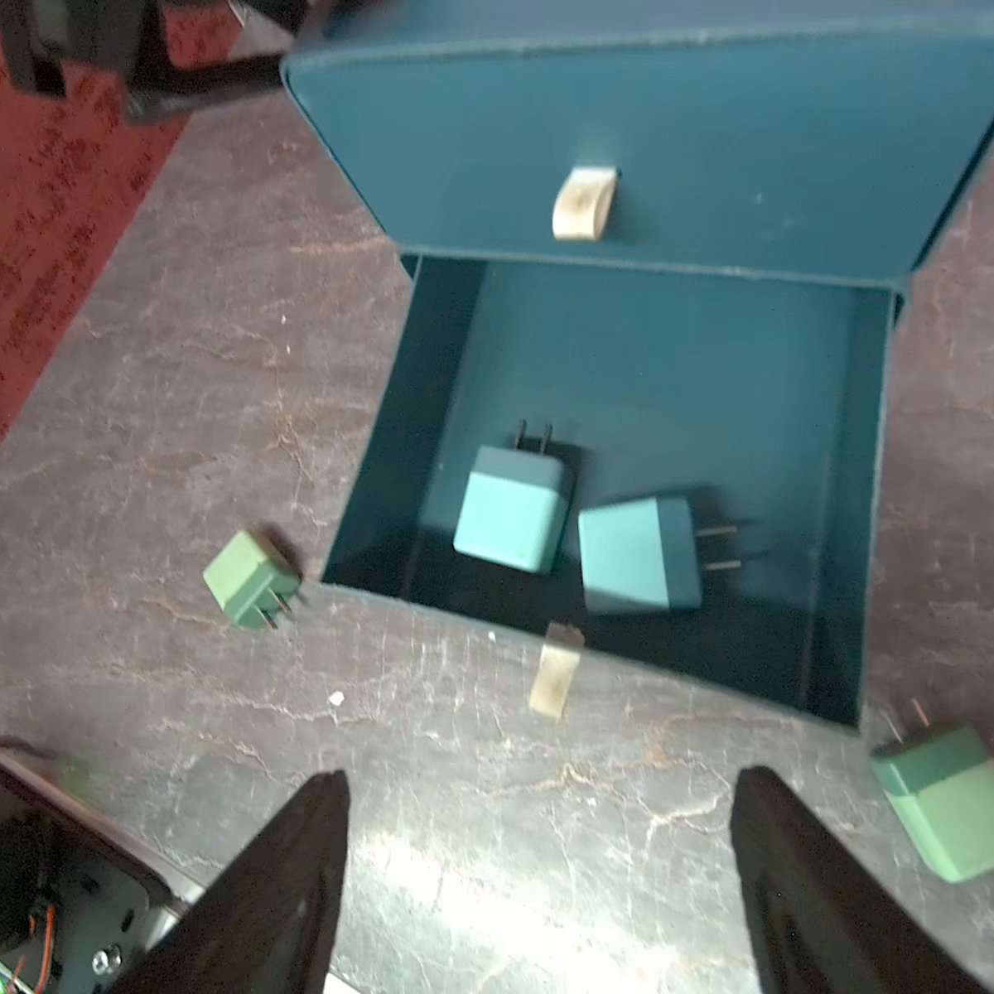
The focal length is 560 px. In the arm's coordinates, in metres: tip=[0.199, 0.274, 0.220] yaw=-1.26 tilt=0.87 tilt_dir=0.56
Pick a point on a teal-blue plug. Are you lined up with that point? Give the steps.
Teal-blue plug: at (644, 571)
Where the gripper would land, going straight down: (650, 753)
Error right in the picture ≈ 0.011 m
Error up in the picture ≈ 0.063 m
Picture right, in the arm's axes = (cos(yaw), sin(yaw)) = (cos(-1.26), sin(-1.26)) = (0.306, -0.952)
Picture up, in the arm's axes = (-sin(yaw), cos(yaw)) = (0.952, 0.306)
Move = error right · picture right + error up · picture up = 0.011 · (0.306, -0.952) + 0.063 · (0.952, 0.306) = (0.063, 0.009) m
Goal = tip + move = (0.199, 0.274) + (0.063, 0.009) = (0.262, 0.283) m
Distance to move = √(0.063² + 0.009²) = 0.064 m
Lined up (within 0.02 m)? 0.064 ≥ 0.02, so no
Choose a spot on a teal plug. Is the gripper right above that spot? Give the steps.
Teal plug: at (518, 488)
Where the gripper would land, going straight down: (650, 753)
Error right in the picture ≈ -0.040 m
Error up in the picture ≈ 0.099 m
Picture right, in the arm's axes = (cos(yaw), sin(yaw)) = (cos(-1.26), sin(-1.26)) = (0.306, -0.952)
Picture up, in the arm's axes = (-sin(yaw), cos(yaw)) = (0.952, 0.306)
Move = error right · picture right + error up · picture up = -0.040 · (0.306, -0.952) + 0.099 · (0.952, 0.306) = (0.082, 0.068) m
Goal = tip + move = (0.199, 0.274) + (0.082, 0.068) = (0.281, 0.342) m
Distance to move = √(0.082² + 0.068²) = 0.107 m
Lined up (within 0.02 m)? 0.107 ≥ 0.02, so no
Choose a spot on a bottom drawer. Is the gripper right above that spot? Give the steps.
Bottom drawer: at (705, 388)
Where the gripper would land, going straight down: (650, 753)
Error right in the picture ≈ 0.041 m
Error up in the picture ≈ 0.144 m
Picture right, in the arm's axes = (cos(yaw), sin(yaw)) = (cos(-1.26), sin(-1.26)) = (0.306, -0.952)
Picture up, in the arm's axes = (-sin(yaw), cos(yaw)) = (0.952, 0.306)
Move = error right · picture right + error up · picture up = 0.041 · (0.306, -0.952) + 0.144 · (0.952, 0.306) = (0.150, 0.005) m
Goal = tip + move = (0.199, 0.274) + (0.150, 0.005) = (0.349, 0.279) m
Distance to move = √(0.150² + 0.005²) = 0.150 m
Lined up (within 0.02 m)? 0.150 ≥ 0.02, so no
